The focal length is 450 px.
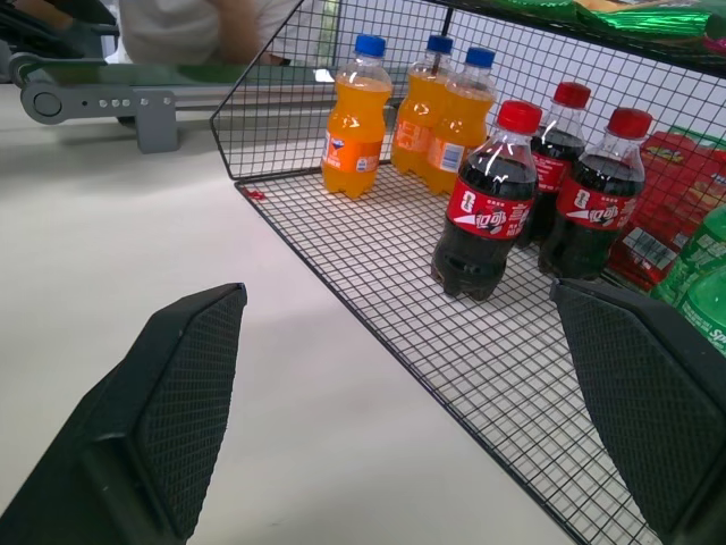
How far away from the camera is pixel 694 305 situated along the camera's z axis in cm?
24.8

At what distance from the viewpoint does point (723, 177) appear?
40.2cm

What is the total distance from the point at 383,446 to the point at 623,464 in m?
0.194

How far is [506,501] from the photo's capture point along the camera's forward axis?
241 mm

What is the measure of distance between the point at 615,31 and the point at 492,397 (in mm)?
226

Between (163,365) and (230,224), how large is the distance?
1.194ft

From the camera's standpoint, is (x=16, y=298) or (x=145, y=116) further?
(x=145, y=116)

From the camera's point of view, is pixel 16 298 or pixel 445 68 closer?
pixel 16 298

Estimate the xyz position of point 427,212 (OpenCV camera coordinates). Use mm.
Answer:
(76, -66, 493)

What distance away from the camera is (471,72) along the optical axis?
462 millimetres

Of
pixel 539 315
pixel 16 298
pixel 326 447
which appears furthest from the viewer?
pixel 539 315

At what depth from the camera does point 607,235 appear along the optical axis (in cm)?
38.6

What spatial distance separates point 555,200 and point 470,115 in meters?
0.130

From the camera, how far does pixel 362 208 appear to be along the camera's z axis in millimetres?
482

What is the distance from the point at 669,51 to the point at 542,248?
226 millimetres

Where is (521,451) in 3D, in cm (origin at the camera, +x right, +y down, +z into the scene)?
(9.9, 10.9, 26.9)

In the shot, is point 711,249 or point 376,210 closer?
point 711,249

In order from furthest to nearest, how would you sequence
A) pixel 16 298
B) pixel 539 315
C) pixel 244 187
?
pixel 244 187 → pixel 539 315 → pixel 16 298

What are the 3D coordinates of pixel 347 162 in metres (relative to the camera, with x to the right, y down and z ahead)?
(-0.011, -0.113, 0.461)

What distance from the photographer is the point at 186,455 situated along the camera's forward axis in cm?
6.9

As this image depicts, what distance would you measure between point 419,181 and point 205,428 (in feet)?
1.667

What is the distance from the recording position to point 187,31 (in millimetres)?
835

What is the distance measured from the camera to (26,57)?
46.4 cm
